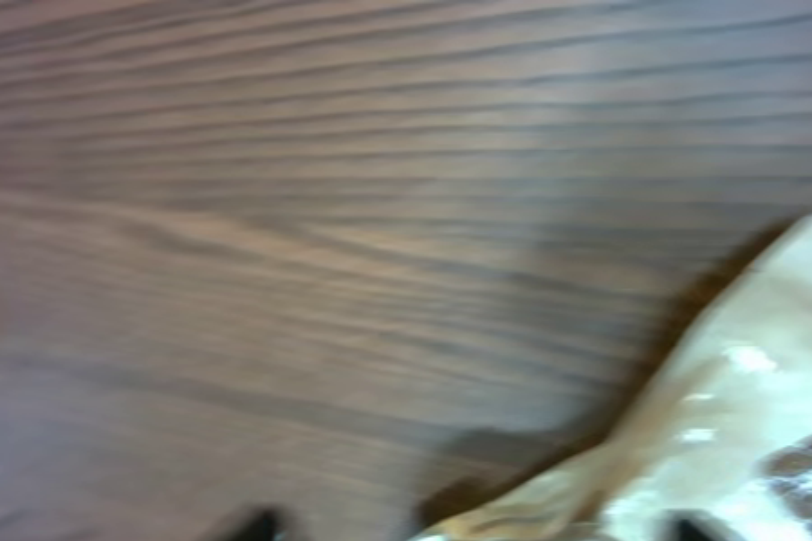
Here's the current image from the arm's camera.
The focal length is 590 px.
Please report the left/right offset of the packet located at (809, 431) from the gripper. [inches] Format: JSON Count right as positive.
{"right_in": 3.7}

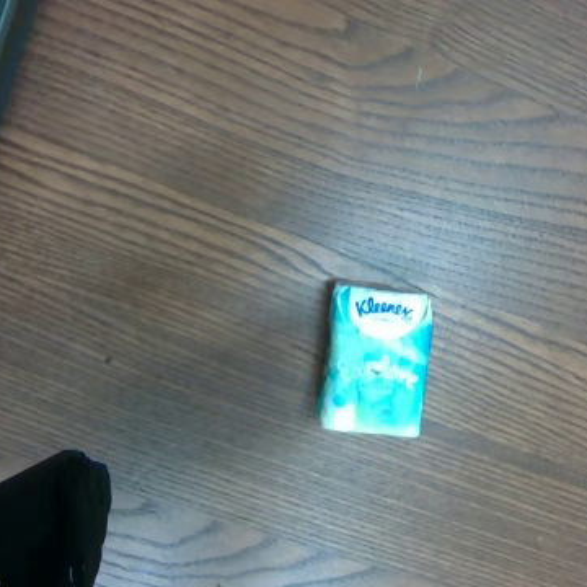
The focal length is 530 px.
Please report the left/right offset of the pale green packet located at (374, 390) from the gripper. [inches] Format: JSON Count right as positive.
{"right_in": 0.4}

